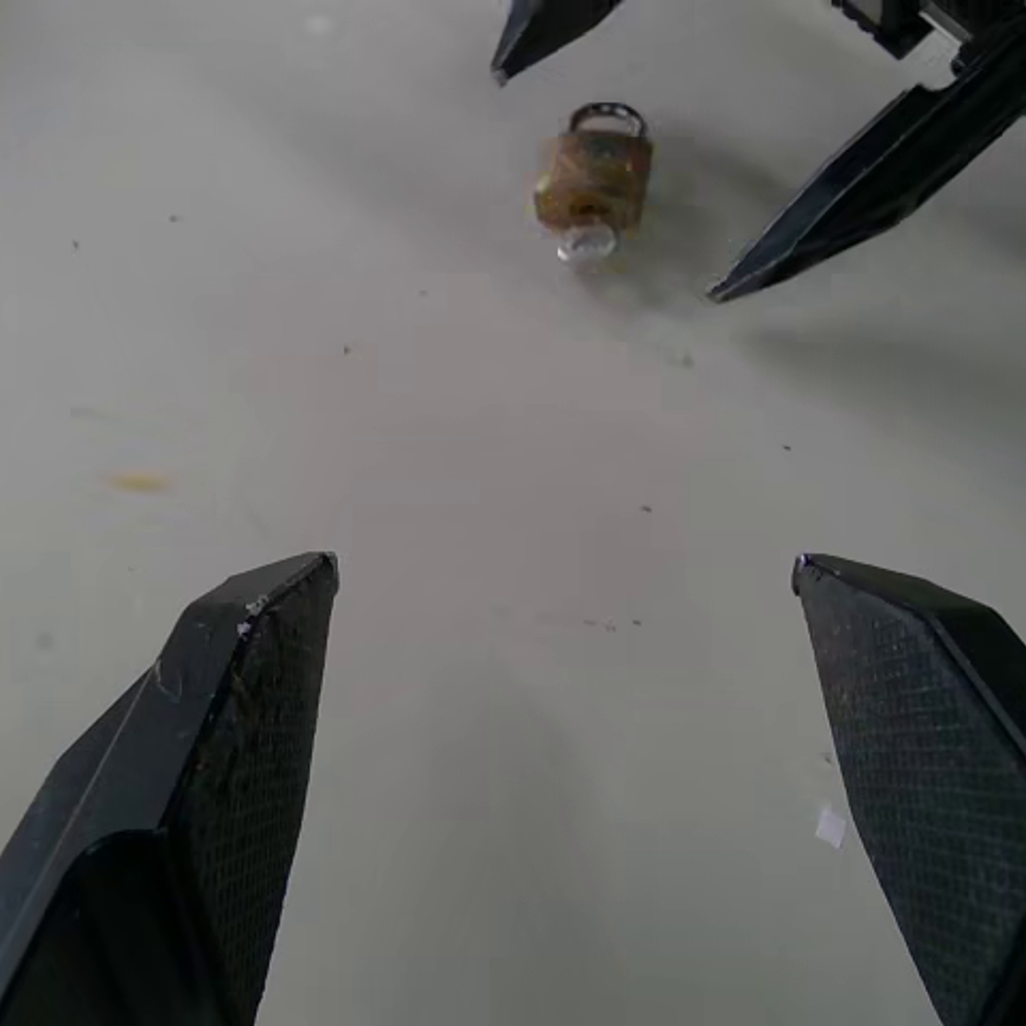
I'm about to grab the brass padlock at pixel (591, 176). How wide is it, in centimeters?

~2.5 centimeters.

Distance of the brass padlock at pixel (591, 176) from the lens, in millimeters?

~192 millimeters.

